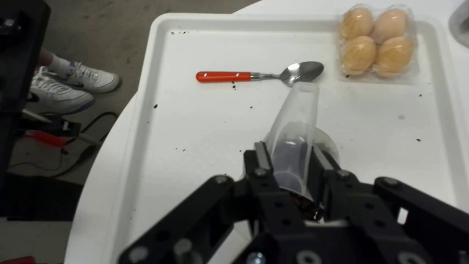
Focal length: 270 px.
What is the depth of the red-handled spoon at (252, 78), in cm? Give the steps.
True size ≈ 18.0 cm
Endpoints: (204, 83), (322, 72)
Apparent size = √((322 - 204)² + (83 - 72)²) = 119 px
Depth = focal length × true size / apparent size = 270 × 18.0 / 119 = 40.8 cm
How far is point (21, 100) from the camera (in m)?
0.361
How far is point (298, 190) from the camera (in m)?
0.153
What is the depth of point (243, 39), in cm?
44.6
